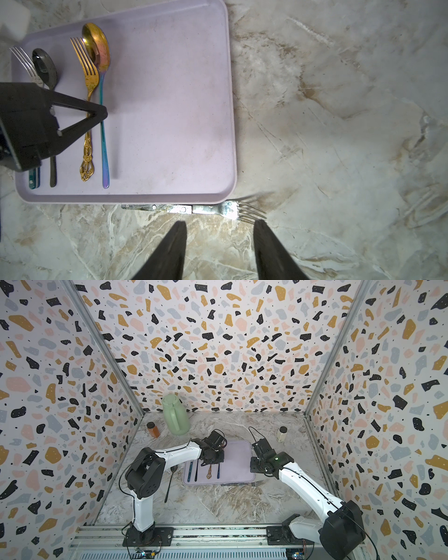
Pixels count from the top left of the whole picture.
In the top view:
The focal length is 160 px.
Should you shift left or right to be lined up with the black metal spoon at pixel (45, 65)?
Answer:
left
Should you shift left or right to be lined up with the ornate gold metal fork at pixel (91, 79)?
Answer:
left
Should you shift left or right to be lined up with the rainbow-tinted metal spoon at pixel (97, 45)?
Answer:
left
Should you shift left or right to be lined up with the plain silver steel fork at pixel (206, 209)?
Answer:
left
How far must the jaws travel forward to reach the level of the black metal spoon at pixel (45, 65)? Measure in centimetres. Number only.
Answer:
20.5
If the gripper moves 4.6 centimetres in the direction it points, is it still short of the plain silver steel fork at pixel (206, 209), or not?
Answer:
Yes.
